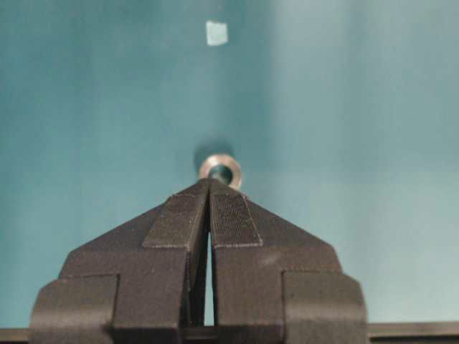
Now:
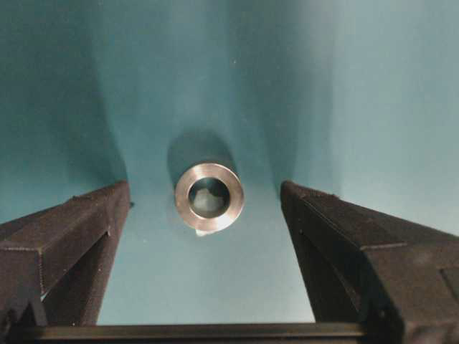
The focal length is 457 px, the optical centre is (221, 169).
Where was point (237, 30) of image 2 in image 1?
[234, 73]
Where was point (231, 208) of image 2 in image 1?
[234, 181]
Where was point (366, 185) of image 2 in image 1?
[318, 165]
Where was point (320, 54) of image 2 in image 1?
[285, 86]
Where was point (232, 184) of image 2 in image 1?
[234, 166]
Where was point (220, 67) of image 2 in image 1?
[225, 95]
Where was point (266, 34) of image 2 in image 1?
[252, 75]
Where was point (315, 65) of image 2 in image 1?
[282, 93]
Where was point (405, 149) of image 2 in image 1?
[340, 142]
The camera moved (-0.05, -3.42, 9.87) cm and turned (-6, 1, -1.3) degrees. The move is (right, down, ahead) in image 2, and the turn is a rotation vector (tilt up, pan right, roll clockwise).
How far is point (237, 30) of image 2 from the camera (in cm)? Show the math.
In image 1: (234, 73)
Lens distortion: small
Without the rotation = (234, 73) rotated by (6, -1, 1.3) degrees = (229, 22)
Disparity in x = 229 − 237 = -8 px, too small to triangulate
Estimated depth ≈ 15.3 cm
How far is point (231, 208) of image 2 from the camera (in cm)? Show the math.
In image 1: (234, 181)
Lens distortion: small
Without the rotation = (234, 181) rotated by (6, -1, 1.3) degrees = (226, 133)
Disparity in y = 133 − 208 = -75 px
Pixels from centre = 133 − 169 = -36 px
Depth = (focal length × move down − pixels from centre × move ahead) ÷ disparity = (457 × (-3.42) − (-36) × 9.87) ÷ (-75) = (-1562.94 − (-355.32)) ÷ (-75) = -1207.62 ÷ (-75) = 16.1 cm
